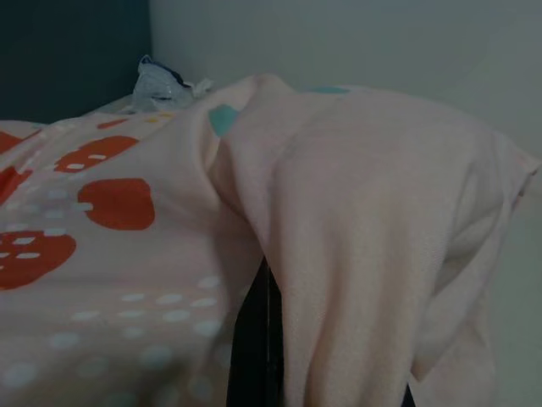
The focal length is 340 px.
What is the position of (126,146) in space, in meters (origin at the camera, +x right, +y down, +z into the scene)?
(-0.063, -0.024, 0.153)

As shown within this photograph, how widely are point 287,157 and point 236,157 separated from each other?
19 mm

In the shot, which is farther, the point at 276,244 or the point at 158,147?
the point at 158,147

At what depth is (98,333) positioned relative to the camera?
92 mm

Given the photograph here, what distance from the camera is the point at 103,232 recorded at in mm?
122

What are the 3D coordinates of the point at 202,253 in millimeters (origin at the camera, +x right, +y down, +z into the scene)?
(-22, 17, 113)

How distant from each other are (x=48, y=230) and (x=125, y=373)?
2.56 inches

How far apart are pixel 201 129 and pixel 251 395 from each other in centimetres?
9.4

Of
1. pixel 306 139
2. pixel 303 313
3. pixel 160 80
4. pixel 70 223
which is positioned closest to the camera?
pixel 303 313

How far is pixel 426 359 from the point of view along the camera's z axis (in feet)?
0.357

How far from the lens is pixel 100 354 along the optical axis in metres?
0.089

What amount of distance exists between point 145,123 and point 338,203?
0.134 m

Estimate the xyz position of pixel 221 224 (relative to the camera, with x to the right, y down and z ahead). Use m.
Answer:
(-0.016, 0.008, 0.115)

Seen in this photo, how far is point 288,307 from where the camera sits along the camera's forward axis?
0.067 m

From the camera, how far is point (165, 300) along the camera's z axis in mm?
101

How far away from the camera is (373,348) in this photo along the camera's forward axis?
62mm

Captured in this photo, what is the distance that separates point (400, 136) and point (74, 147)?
140mm

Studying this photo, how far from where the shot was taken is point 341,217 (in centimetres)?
7.2

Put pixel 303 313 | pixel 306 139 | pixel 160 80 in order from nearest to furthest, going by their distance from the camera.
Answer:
pixel 303 313 < pixel 306 139 < pixel 160 80

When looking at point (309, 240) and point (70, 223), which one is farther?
point (70, 223)

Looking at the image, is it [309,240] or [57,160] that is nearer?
[309,240]

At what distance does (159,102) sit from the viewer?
1.020 metres
